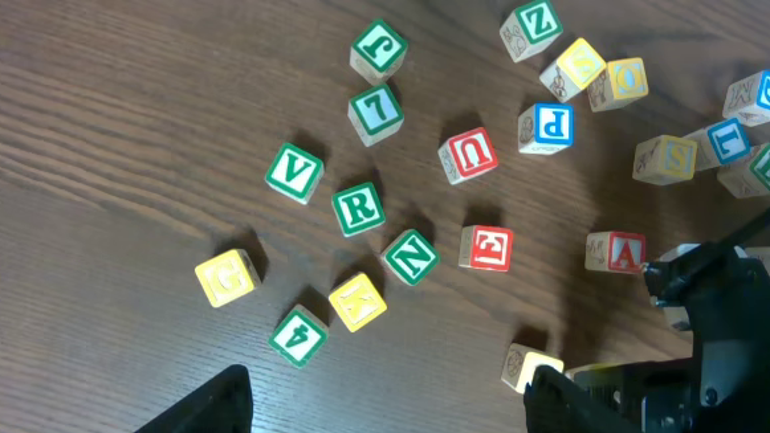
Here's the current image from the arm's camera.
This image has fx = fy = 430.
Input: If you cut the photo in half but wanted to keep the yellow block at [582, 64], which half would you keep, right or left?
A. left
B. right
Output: B. right
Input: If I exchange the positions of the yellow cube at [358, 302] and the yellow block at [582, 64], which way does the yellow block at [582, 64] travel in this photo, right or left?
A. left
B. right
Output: A. left
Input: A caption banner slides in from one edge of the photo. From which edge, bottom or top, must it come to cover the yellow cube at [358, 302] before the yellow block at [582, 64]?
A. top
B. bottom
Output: B. bottom
